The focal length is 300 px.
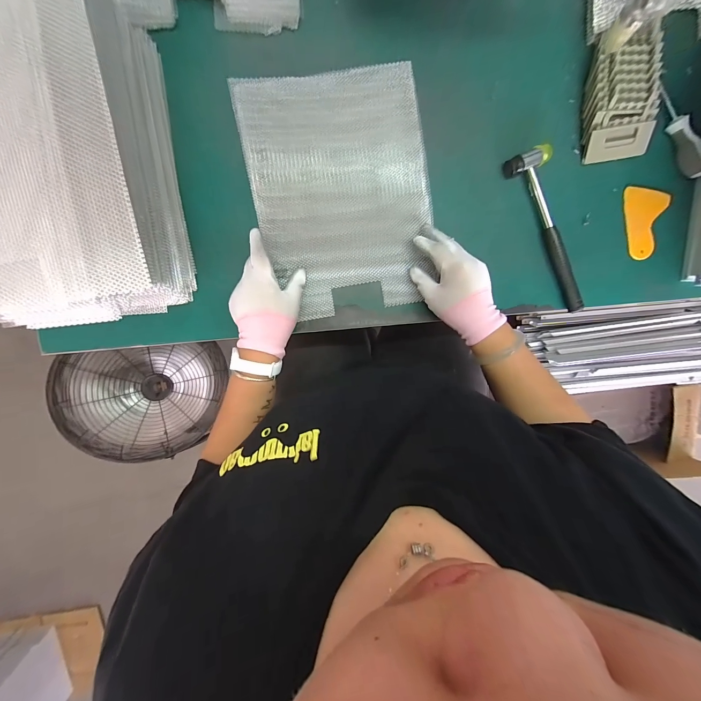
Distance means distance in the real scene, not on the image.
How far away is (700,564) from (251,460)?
1.017ft

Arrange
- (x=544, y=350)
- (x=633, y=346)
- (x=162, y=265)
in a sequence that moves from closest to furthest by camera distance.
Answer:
1. (x=162, y=265)
2. (x=544, y=350)
3. (x=633, y=346)

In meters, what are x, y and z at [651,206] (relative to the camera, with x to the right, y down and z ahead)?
(0.439, -0.211, 0.435)

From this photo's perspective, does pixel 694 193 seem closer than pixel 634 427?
Yes

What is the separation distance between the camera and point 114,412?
2.694 ft

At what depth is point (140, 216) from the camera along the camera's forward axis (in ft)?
1.15

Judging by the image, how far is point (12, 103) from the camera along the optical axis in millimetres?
248

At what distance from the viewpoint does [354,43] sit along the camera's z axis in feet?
1.42

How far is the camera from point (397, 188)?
43.4cm

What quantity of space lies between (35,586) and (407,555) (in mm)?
2149

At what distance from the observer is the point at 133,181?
347 mm

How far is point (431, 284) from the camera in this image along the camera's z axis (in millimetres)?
410

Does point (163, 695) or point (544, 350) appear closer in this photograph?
point (163, 695)

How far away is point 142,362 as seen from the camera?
865mm

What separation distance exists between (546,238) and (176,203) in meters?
0.54

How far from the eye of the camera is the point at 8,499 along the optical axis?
4.802 ft

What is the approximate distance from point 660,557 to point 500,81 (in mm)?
573

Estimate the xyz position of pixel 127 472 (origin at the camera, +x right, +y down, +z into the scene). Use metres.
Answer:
(-1.219, 0.668, 1.633)

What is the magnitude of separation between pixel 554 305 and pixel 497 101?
31.0 centimetres

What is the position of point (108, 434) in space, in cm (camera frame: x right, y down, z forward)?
(-66.7, 23.3, 82.2)

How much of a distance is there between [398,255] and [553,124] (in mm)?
303

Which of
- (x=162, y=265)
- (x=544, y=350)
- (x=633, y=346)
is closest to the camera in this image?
(x=162, y=265)

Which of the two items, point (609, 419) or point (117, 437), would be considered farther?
point (609, 419)
